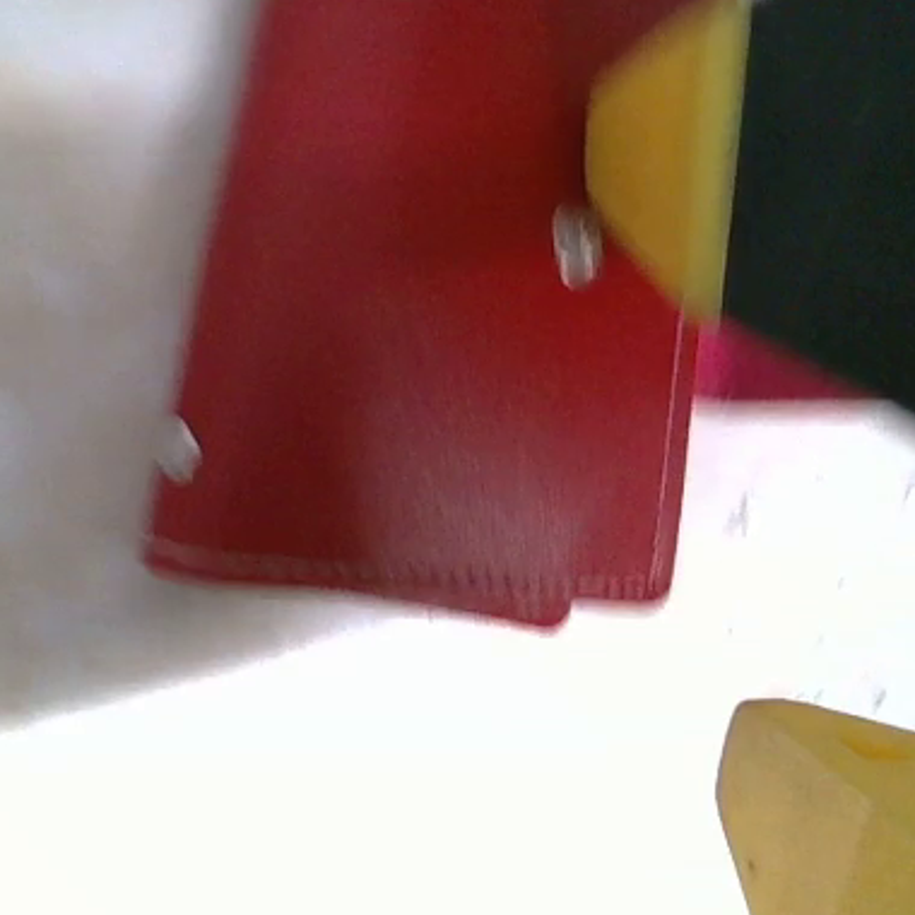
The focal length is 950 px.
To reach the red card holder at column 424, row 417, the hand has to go right.
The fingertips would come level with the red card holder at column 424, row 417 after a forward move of 0.044 m.
